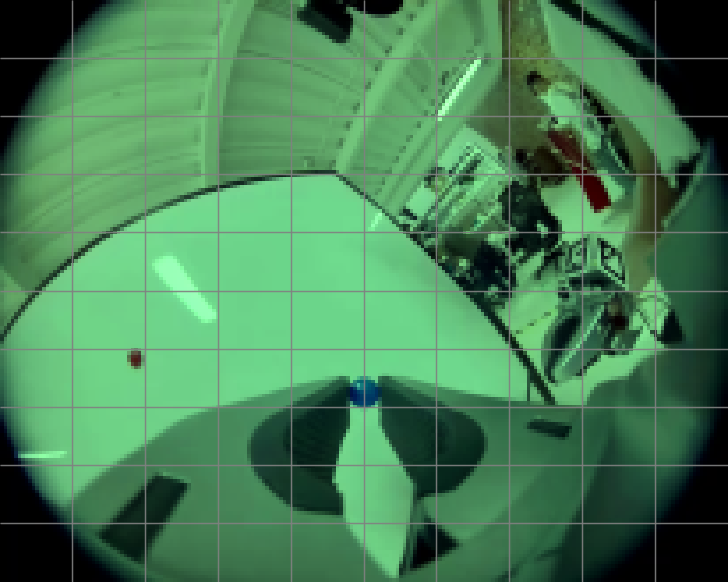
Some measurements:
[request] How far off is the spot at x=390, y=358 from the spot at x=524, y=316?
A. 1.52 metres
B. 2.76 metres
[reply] B
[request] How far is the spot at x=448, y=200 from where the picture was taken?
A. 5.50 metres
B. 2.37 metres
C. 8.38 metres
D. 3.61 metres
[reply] D
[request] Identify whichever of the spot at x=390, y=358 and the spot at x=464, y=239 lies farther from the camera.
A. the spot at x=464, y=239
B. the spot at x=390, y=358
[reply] A
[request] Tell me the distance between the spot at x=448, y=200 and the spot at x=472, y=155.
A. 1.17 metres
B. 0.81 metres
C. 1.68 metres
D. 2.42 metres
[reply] A
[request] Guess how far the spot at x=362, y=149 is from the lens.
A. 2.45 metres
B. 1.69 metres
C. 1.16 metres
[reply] A
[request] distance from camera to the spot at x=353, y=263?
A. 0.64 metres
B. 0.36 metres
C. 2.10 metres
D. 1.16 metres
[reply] B
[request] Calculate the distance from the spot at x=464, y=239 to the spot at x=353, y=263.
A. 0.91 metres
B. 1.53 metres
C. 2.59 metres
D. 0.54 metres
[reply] C
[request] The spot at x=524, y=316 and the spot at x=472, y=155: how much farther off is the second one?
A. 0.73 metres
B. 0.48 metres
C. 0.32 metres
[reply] A
